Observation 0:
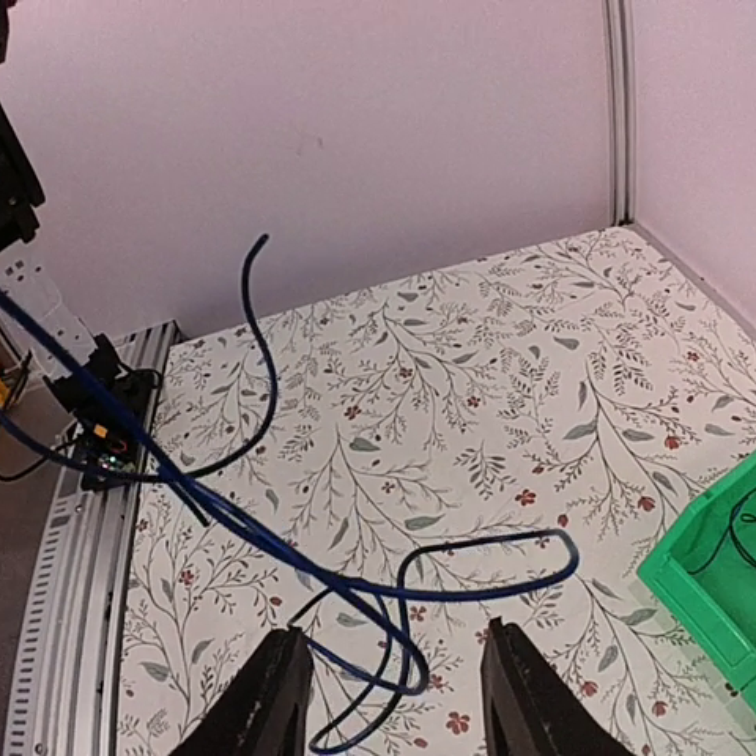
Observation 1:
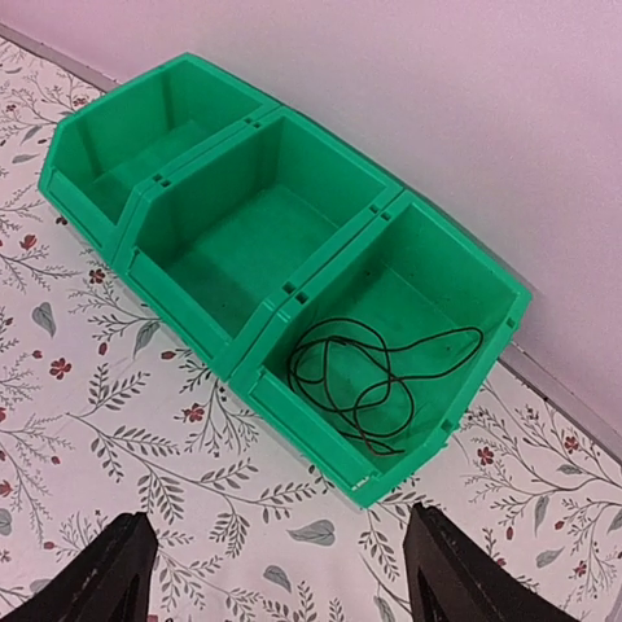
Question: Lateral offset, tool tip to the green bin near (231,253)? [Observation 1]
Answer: 3.2 cm left

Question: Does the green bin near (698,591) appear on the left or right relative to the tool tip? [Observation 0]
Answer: Right

